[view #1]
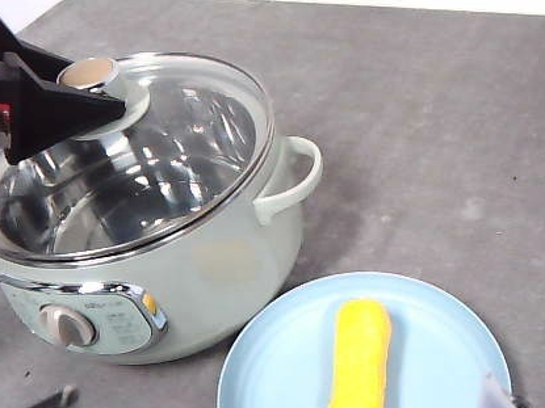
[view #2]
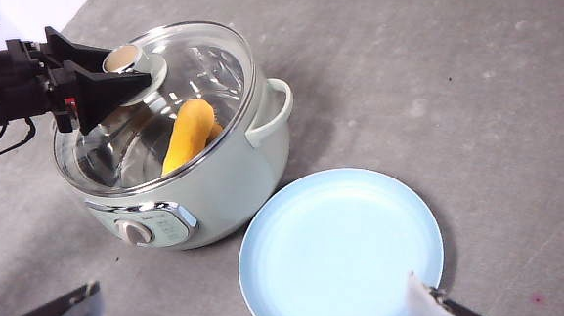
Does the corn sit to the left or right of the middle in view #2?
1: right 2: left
2
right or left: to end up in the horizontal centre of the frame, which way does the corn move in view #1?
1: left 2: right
1
